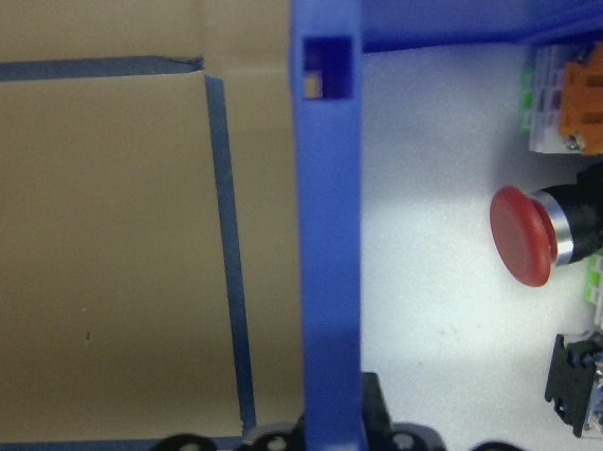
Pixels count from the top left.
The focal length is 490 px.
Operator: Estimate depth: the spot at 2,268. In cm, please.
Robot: 30.1 centimeters
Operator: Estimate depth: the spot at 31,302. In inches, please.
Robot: 12.1 inches
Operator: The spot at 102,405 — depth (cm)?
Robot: 32.2 centimeters
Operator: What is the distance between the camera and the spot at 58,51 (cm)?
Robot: 27.0 centimeters
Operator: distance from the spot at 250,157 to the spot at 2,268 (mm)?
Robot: 168 millimeters
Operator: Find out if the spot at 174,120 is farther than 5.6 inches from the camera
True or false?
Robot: True
